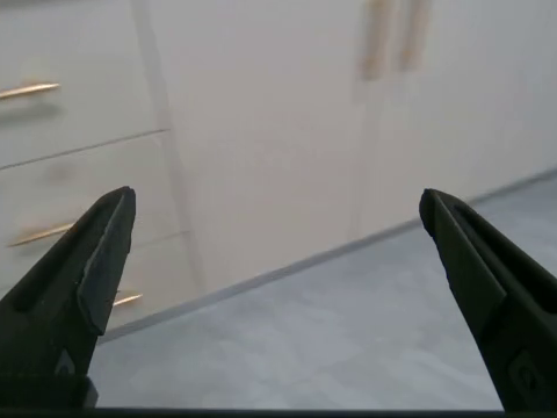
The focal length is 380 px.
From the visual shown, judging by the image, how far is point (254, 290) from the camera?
3.288 feet

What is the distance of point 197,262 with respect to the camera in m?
0.84

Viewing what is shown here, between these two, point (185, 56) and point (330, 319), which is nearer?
point (185, 56)

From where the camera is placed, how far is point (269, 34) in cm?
57.8

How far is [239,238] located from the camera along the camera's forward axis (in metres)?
0.85

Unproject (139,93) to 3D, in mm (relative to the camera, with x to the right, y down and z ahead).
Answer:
(-202, -168, 538)

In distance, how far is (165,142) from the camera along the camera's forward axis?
23.88 inches

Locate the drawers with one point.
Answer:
(21, 151)

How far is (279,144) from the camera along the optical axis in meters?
0.73

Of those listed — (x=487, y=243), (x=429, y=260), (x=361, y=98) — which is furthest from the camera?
(x=429, y=260)

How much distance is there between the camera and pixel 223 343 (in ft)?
3.00

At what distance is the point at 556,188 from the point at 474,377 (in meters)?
0.75

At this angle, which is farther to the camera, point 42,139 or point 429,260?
point 429,260

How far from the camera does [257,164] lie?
731 millimetres

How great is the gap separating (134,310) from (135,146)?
428 millimetres

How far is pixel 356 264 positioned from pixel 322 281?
0.12 metres

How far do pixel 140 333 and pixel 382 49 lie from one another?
32.11 inches

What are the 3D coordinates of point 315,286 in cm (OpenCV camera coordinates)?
(9.6, 20.7, 102.7)
